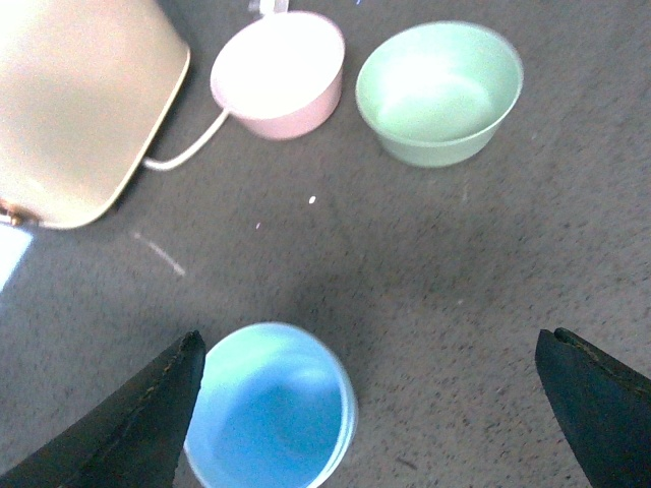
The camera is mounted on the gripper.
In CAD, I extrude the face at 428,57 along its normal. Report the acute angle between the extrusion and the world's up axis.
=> 66°
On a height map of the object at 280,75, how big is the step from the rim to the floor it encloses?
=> 4.4 cm
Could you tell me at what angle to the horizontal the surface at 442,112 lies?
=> 2°
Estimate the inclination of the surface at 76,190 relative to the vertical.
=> 9°
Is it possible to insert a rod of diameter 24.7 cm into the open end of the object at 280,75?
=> no
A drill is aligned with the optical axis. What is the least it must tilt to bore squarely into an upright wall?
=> 63°
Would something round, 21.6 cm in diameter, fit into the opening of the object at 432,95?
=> no
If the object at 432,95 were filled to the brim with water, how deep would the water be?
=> 4.2 cm
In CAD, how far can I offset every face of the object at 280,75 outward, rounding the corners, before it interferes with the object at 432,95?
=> 1.6 cm
